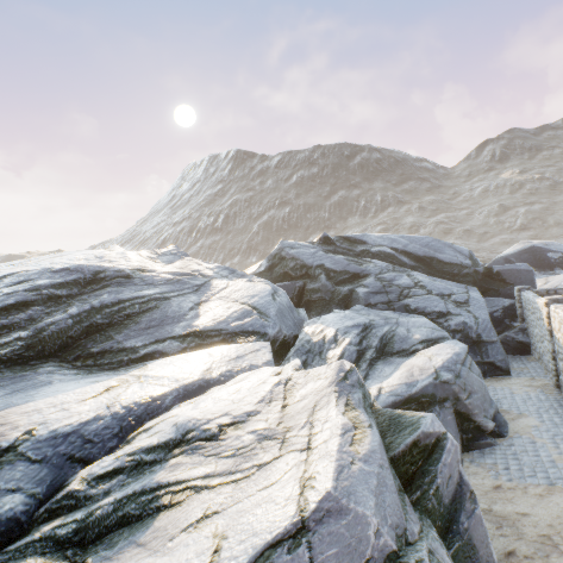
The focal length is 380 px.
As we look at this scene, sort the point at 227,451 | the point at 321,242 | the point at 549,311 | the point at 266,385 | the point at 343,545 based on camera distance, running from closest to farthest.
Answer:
the point at 343,545 < the point at 227,451 < the point at 266,385 < the point at 549,311 < the point at 321,242

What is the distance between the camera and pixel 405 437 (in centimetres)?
534

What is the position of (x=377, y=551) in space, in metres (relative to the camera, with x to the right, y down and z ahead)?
(0.82, 2.26, 3.28)

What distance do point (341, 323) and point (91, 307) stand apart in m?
8.30

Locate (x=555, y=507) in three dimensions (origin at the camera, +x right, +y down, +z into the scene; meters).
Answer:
(5.28, 4.34, 7.28)

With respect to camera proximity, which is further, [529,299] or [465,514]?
[529,299]

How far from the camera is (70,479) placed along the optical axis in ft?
19.4

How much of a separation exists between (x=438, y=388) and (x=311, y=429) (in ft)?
20.7

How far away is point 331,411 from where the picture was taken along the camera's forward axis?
494cm

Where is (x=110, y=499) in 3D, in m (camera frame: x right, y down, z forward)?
(-2.07, 2.64, 4.92)

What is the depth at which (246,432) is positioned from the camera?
5091 mm

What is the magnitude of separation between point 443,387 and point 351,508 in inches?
288

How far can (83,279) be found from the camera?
518 inches

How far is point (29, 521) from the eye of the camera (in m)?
5.49

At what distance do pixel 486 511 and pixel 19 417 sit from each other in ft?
28.9

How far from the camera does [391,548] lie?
3.32 m

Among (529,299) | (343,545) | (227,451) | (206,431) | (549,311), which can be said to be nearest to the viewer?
(343,545)

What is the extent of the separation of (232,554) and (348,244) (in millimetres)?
20365

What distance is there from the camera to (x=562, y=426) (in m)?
10.4

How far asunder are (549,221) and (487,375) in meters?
57.4

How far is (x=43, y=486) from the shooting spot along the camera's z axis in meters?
5.73

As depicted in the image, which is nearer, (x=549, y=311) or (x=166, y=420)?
(x=166, y=420)

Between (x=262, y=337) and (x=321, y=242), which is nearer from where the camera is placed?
(x=262, y=337)
